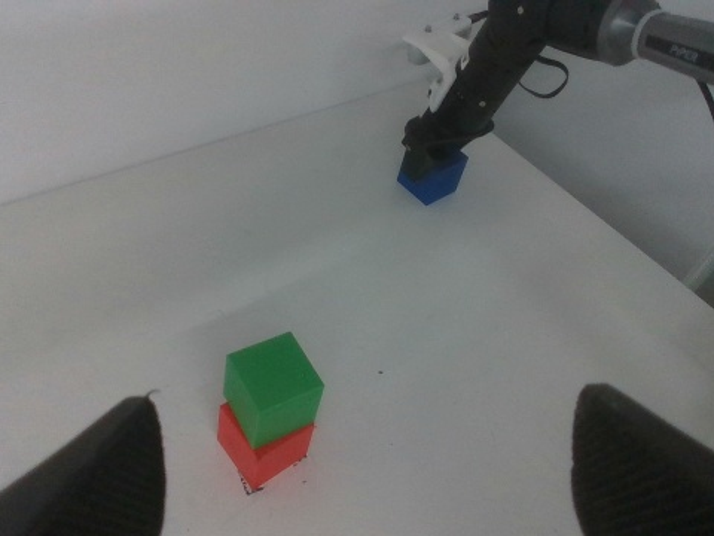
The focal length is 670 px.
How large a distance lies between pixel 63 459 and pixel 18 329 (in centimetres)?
52.7

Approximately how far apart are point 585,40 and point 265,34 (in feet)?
1.110

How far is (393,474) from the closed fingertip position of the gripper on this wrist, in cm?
42.7

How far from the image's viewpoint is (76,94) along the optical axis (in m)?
0.616

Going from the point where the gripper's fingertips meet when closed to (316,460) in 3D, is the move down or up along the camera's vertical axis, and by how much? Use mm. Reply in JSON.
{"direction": "down", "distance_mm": 121}

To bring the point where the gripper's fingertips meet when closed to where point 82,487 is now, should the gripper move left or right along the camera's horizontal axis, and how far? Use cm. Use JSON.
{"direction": "left", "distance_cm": 3.8}

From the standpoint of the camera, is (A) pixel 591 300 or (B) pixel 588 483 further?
(A) pixel 591 300

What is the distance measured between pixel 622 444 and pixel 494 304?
0.564m

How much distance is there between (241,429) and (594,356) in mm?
348

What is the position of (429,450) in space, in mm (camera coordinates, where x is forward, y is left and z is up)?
(542, -58, -147)

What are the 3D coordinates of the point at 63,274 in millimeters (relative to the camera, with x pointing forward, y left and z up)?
(604, 263, -6)

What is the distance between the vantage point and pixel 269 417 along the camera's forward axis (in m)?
0.427

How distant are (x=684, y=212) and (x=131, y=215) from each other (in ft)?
2.163

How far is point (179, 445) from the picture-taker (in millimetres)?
513

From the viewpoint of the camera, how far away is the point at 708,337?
66.8cm

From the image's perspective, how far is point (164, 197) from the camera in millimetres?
686

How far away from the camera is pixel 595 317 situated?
26.14 inches

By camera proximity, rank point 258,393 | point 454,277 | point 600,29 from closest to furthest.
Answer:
point 258,393 → point 600,29 → point 454,277

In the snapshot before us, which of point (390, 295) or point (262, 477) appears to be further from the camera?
point (390, 295)

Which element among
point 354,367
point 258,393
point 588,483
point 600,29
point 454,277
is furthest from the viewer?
point 454,277

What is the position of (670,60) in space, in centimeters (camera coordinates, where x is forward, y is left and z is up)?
(45.8, -21.1, 14.0)

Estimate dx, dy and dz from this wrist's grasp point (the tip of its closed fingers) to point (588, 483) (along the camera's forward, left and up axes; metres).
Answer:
(-0.007, -0.035, -0.006)

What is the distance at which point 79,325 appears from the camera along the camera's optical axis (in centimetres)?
57.1

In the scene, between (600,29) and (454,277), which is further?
(454,277)

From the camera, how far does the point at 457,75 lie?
2.059 ft

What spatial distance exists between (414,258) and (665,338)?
256 millimetres

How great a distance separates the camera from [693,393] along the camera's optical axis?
62.1 centimetres
